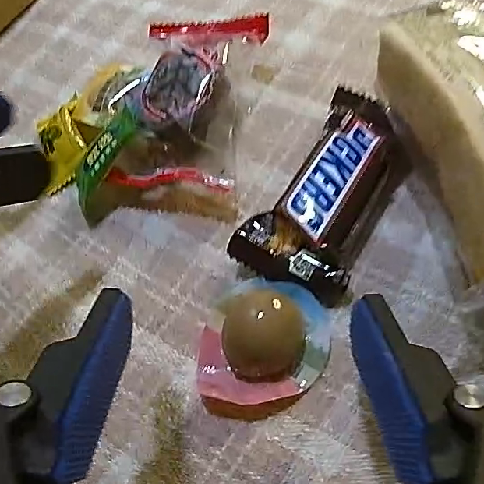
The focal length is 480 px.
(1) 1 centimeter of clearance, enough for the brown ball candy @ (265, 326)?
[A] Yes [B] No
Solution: B
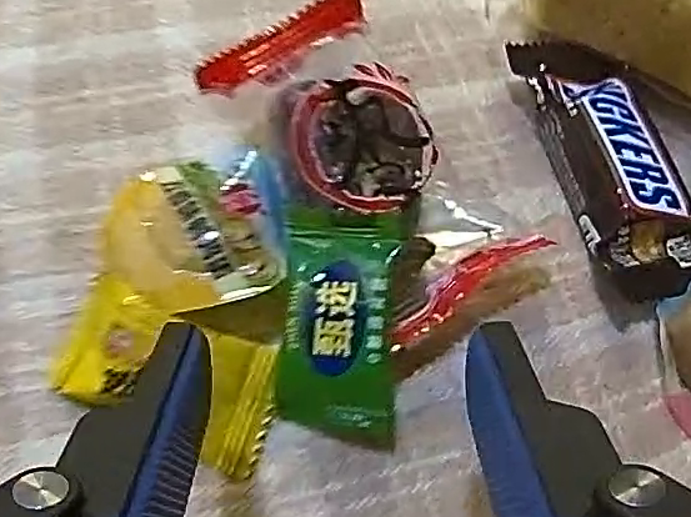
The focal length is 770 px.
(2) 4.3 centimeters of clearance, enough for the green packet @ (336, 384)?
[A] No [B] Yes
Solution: B
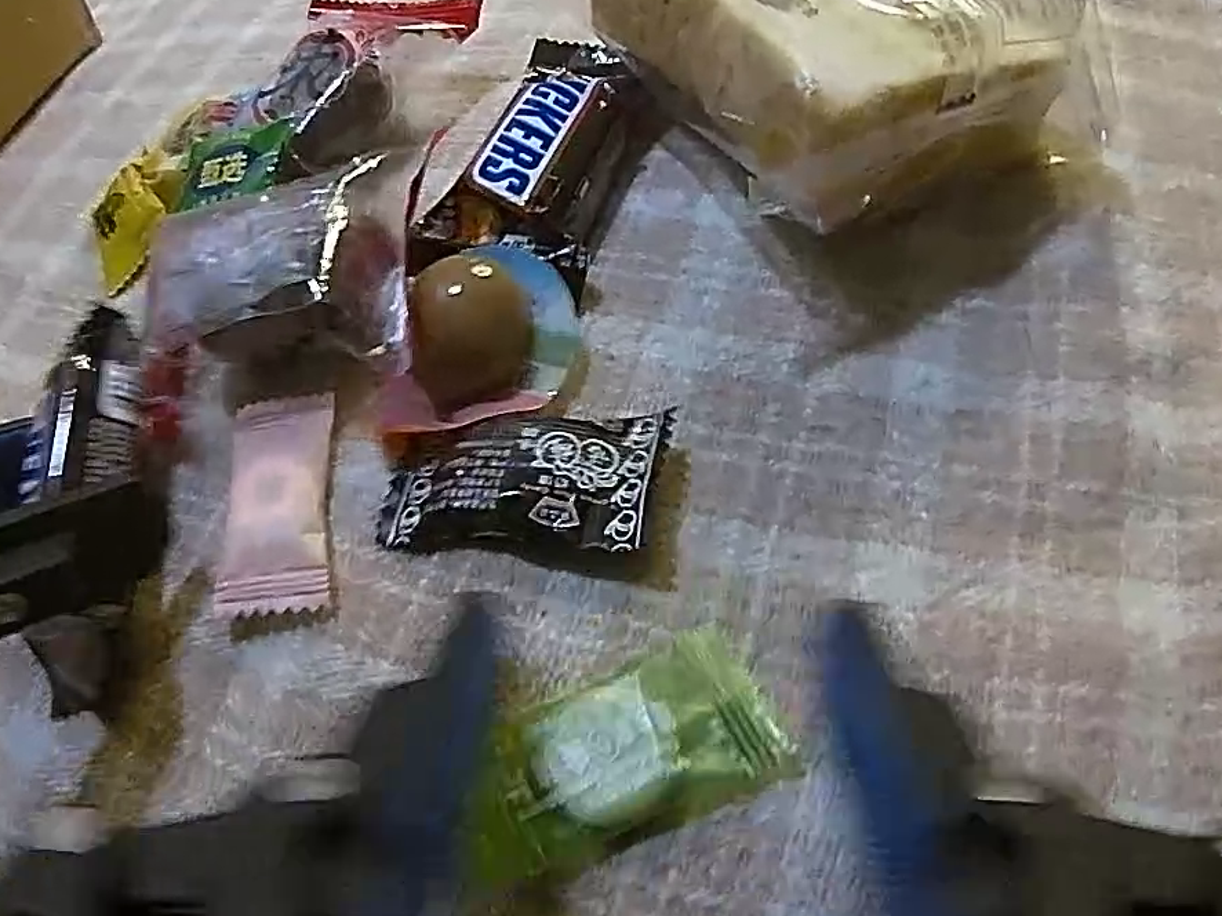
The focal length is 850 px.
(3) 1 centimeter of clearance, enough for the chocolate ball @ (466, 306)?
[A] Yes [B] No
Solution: B
